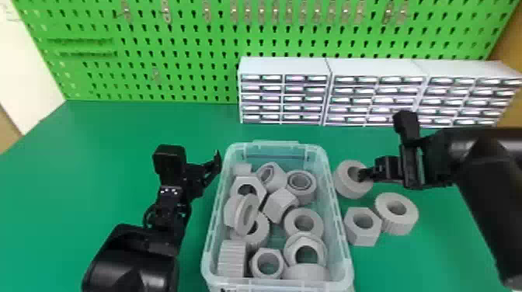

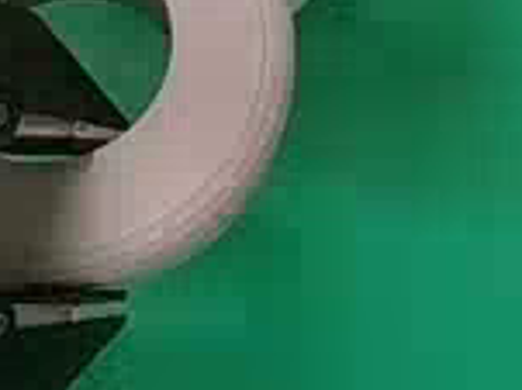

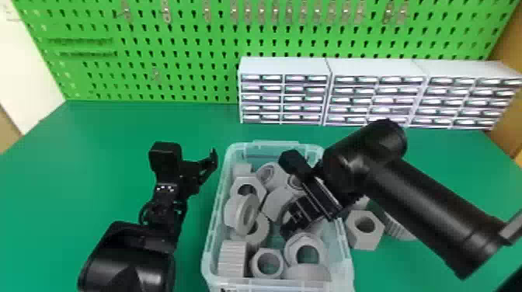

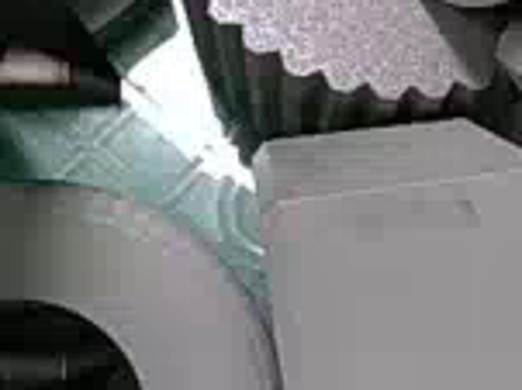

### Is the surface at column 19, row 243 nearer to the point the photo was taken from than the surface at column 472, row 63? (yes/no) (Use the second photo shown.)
yes

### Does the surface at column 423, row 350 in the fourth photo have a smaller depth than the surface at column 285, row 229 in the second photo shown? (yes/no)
yes

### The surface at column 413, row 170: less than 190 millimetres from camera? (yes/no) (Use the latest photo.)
yes

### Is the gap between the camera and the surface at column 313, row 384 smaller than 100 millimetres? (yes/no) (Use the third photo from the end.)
no

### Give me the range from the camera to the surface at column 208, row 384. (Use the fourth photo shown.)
~161 millimetres

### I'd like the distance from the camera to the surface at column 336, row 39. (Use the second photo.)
~317 millimetres

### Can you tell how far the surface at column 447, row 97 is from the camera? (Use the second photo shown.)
~326 millimetres

